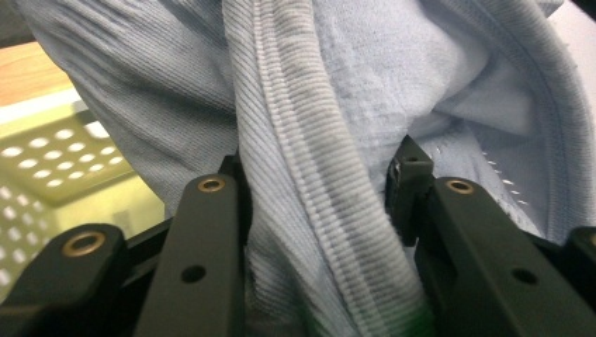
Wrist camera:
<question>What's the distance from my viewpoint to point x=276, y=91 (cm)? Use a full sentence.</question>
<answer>The distance from the camera to point x=276, y=91 is 7.6 centimeters.</answer>
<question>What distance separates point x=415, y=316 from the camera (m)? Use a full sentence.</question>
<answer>In this image, the depth of point x=415, y=316 is roughly 0.069 meters.</answer>
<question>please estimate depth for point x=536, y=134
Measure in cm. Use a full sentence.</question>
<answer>Point x=536, y=134 lies at roughly 12.0 centimeters from the camera.</answer>
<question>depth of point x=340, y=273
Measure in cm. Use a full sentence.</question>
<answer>From where the picture was taken, point x=340, y=273 is about 6.9 centimeters away.</answer>
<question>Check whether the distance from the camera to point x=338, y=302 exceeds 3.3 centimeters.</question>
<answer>yep</answer>
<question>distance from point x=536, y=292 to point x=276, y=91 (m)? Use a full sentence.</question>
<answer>In the real scene, point x=536, y=292 and point x=276, y=91 are separated by 0.065 meters, point to point.</answer>
